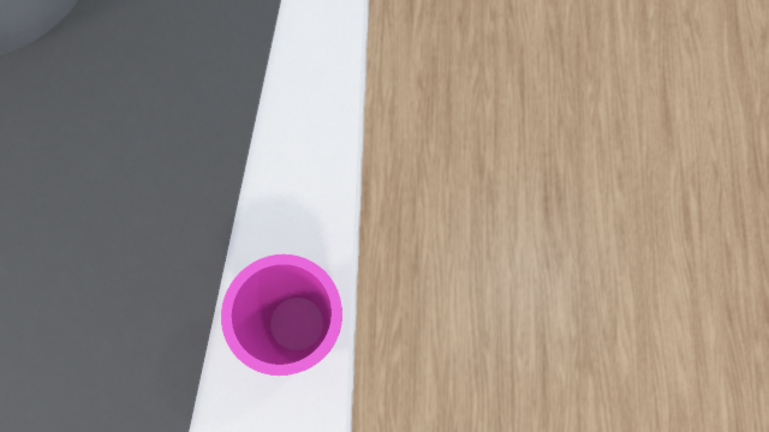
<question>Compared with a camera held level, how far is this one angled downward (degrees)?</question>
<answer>76</answer>
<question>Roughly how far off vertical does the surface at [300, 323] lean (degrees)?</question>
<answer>90</answer>
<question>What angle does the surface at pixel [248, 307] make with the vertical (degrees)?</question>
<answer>8</answer>
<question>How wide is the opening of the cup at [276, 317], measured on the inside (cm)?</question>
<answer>4.3</answer>
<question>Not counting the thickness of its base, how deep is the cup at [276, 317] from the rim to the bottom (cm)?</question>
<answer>5.6</answer>
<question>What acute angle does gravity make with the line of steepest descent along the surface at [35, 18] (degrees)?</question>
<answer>14</answer>
